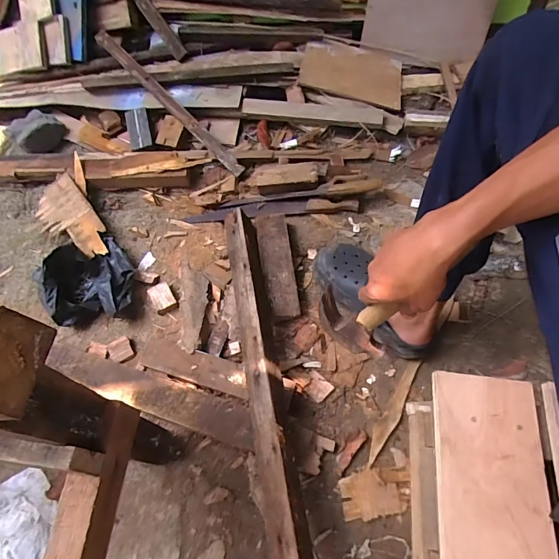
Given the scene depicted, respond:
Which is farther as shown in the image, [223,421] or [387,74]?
[387,74]

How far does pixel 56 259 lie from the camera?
2.552ft

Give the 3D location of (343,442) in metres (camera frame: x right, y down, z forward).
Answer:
(0.110, 0.279, 0.683)

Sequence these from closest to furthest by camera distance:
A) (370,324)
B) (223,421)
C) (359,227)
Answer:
(370,324) < (223,421) < (359,227)

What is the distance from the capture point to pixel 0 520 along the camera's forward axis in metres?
0.639

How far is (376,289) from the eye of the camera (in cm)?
41.4

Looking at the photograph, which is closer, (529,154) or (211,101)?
(529,154)

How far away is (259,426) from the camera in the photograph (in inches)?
23.81

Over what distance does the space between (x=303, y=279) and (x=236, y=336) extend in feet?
0.610

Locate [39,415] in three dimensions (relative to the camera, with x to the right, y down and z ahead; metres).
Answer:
(-0.202, 0.115, 0.336)

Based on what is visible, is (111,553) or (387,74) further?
(387,74)

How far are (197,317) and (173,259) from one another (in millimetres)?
161

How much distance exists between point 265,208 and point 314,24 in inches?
20.90

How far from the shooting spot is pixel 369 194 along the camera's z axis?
0.902 m

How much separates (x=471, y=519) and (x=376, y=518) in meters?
0.264

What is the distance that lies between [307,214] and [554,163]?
581 millimetres

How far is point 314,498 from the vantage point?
0.642m

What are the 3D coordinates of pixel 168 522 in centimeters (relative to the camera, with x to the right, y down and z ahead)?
(-17.5, 38.4, 63.0)

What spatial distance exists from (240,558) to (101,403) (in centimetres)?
34.9

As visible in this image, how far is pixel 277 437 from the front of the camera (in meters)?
0.582

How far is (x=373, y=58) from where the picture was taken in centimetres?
105.5

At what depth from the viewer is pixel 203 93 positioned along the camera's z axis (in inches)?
39.33

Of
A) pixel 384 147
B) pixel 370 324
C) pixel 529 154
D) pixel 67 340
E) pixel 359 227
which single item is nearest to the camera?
pixel 529 154
